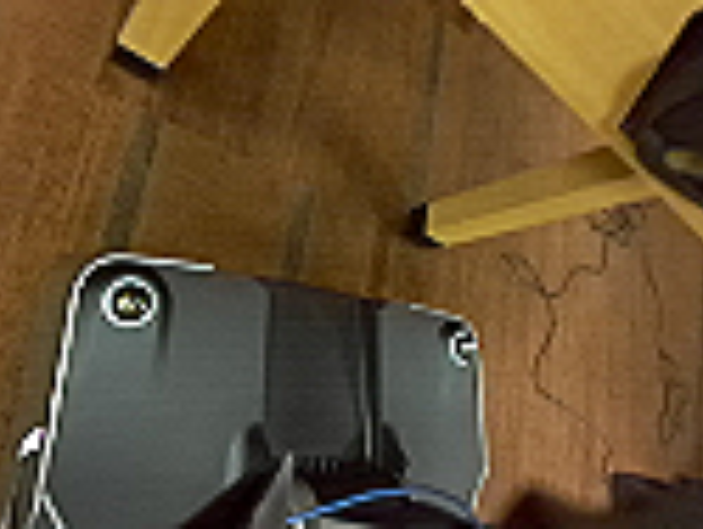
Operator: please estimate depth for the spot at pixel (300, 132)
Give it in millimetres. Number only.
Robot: 1055
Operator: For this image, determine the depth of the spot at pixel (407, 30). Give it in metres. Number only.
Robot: 1.269
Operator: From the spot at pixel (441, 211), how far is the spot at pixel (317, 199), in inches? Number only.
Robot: 11.1
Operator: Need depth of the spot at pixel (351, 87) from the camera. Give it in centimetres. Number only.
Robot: 114.4
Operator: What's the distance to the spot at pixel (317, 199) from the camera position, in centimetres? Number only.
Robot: 106.0
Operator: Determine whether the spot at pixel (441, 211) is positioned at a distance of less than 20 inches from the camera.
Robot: Nope.
